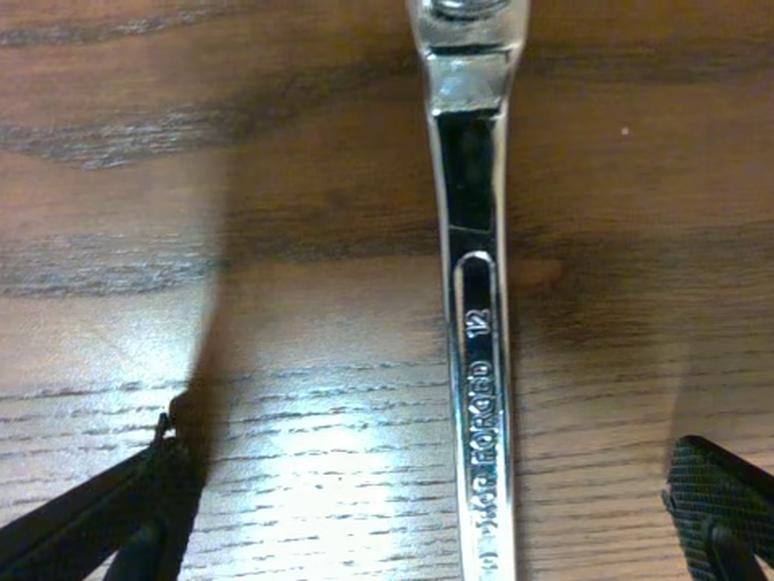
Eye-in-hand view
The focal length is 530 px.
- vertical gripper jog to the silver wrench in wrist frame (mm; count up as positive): +73
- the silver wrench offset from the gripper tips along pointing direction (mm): 11
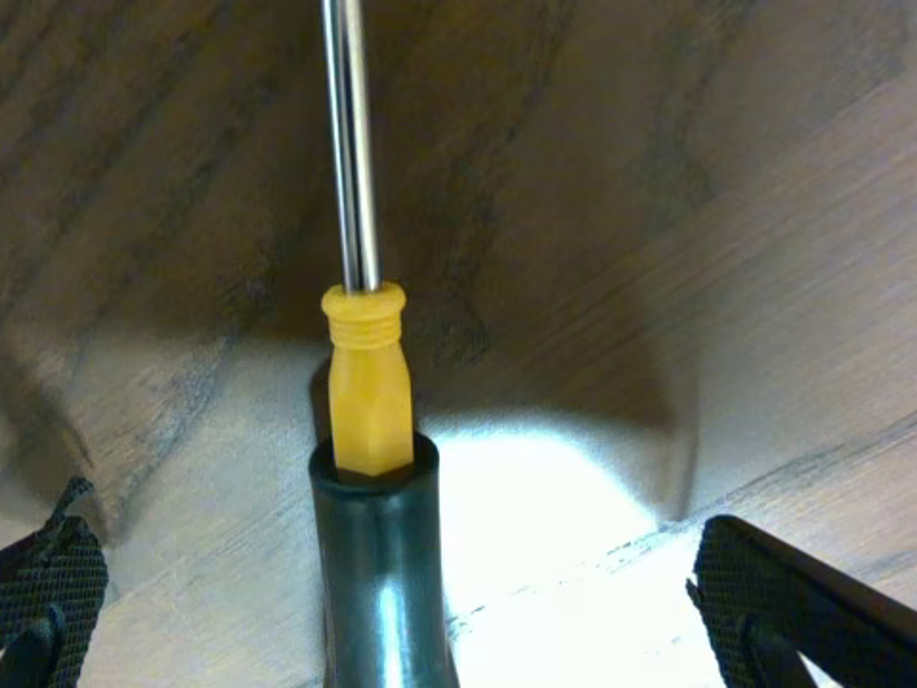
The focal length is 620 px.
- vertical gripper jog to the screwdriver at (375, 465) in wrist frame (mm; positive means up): +23
